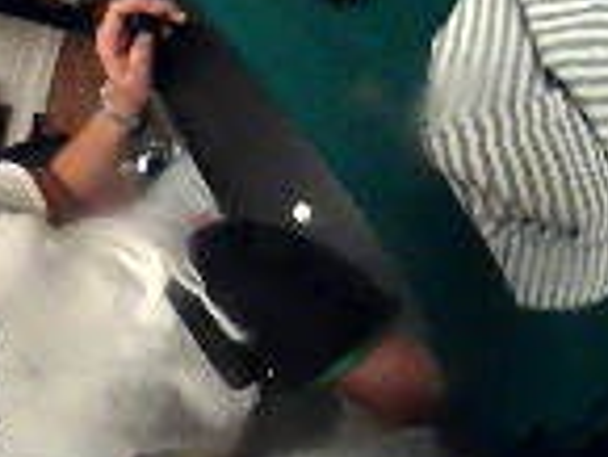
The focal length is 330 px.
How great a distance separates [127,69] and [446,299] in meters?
0.32

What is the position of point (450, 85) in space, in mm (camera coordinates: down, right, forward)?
(-85, 104, 208)

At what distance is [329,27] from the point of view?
249mm

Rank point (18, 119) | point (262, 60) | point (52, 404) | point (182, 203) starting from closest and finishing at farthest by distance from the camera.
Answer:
1. point (52, 404)
2. point (262, 60)
3. point (182, 203)
4. point (18, 119)

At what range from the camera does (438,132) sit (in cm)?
19.7

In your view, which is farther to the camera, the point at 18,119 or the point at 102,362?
the point at 18,119

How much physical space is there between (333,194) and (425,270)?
8.0 centimetres

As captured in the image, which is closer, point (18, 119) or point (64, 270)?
point (64, 270)

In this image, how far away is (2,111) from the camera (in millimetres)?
1651

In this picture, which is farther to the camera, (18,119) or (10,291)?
(18,119)

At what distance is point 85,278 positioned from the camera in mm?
269

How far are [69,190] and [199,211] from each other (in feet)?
0.67

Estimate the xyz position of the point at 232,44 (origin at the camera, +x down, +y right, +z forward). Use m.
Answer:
(-0.163, -0.055, 0.256)

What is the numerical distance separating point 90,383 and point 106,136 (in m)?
0.28

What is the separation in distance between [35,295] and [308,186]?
9.53 inches

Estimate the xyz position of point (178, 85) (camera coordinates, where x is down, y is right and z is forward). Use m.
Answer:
(-0.139, -0.118, 0.281)

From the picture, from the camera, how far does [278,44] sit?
0.793 feet

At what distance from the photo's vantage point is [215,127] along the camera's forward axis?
26.7 centimetres

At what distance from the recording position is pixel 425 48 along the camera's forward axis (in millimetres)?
227

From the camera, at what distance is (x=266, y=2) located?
0.24 meters

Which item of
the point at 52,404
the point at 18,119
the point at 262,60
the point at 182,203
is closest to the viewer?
the point at 52,404

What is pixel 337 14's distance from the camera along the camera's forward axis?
0.24m

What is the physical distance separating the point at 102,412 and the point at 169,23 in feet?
1.20
